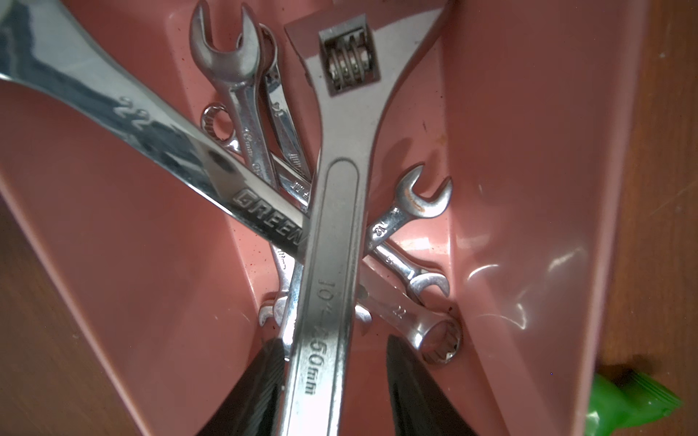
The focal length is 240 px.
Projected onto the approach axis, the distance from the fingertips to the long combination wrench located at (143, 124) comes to 0.6 inches.
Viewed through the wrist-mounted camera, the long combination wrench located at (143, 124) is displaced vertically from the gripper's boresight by 3.1 inches up.
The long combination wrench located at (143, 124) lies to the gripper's left.
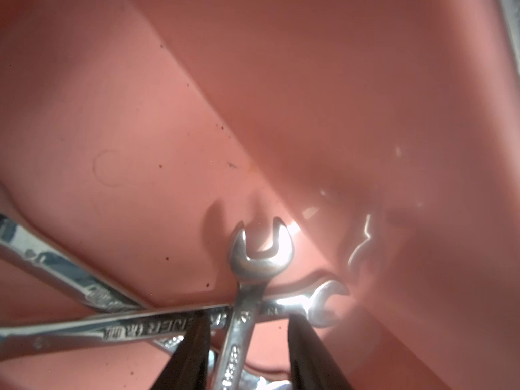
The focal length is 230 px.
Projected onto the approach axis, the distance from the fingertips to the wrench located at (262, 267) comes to 0.5 inches.
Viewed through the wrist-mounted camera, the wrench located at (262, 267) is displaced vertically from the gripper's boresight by 0.6 inches up.
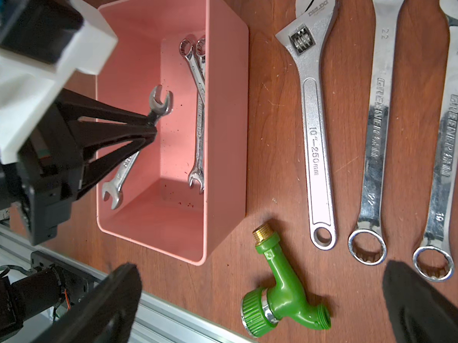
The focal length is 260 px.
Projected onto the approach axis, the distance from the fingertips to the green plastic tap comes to 4.0 inches.
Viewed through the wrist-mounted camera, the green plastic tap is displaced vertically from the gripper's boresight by 6.1 inches down.
